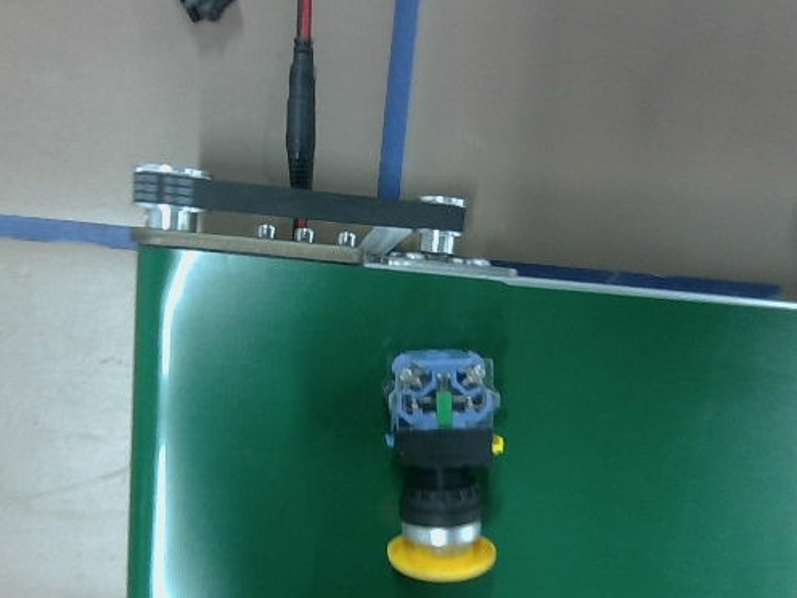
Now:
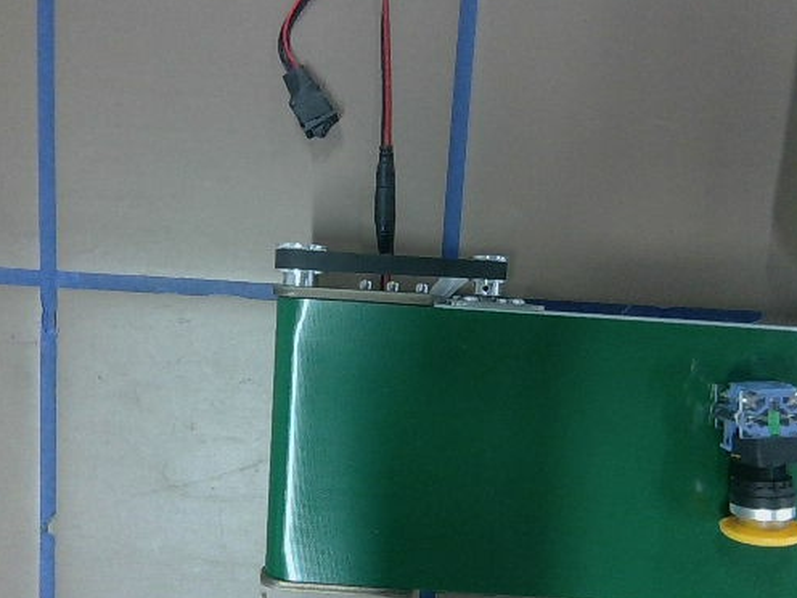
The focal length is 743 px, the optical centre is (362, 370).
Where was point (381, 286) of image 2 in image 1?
[290, 235]
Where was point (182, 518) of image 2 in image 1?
[25, 539]
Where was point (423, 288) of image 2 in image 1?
[348, 239]
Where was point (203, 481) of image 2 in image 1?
[52, 491]
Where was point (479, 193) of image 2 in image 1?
[429, 113]
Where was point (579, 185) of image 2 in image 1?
[561, 108]
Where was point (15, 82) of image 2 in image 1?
out of view
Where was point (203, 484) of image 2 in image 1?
[52, 496]
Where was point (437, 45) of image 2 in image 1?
out of view
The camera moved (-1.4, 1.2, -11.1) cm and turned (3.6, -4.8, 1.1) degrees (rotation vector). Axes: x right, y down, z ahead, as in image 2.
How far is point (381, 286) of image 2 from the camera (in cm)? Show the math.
Match in image 1: (290, 235)
Lens distortion: small
Corrected for the turn = (290, 235) rotated by (-3.6, 4.8, -1.1) degrees = (351, 284)
Disparity in x = 351 − 381 = -30 px
Pixels from centre = 351 − 362 = -11 px
Depth = (focal length × move right − pixels from centre × move ahead) / disparity = (743 × (-1.4) − (-11) × (-11.1)) / (-30) = (-1040.2 − 122.1) / (-30) = -1162.3 / (-30) = 38.7 cm
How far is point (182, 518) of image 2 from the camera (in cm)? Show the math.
Match in image 1: (25, 539)
Lens distortion: small
Corrected for the turn = (25, 539) rotated by (-3.6, 4.8, -1.1) degrees = (96, 588)
Disparity in x = 96 − 182 = -86 px
Pixels from centre = 96 − 362 = -266 px
Depth = (focal length × move right − pixels from centre × move ahead) / disparity = (743 × (-1.4) − (-266) × (-11.1)) / (-86) = (-1040.2 − 2952.6) / (-86) = -3992.8 / (-86) = 46.4 cm
